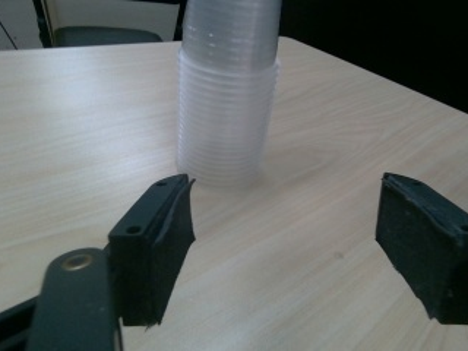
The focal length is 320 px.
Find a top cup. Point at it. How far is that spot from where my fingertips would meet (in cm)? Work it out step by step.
Where the fingertips would meet: at (281, 196), depth ≈ 11.4 cm
Top cup: at (230, 43), depth ≈ 18.7 cm
Forward = object depth − fingertip depth = 18.7 − 11.4 = 7.3 cm
Right of the fingertips ≈ -2.4 cm
Down from the fingertips ≈ -8.6 cm
Total distance = √(forward² + right² + down²) = √(7.3² + (-2.4)² + (-8.6)²) = 11.5 cm
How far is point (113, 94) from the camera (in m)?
0.349
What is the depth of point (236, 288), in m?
0.182
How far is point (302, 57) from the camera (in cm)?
56.6
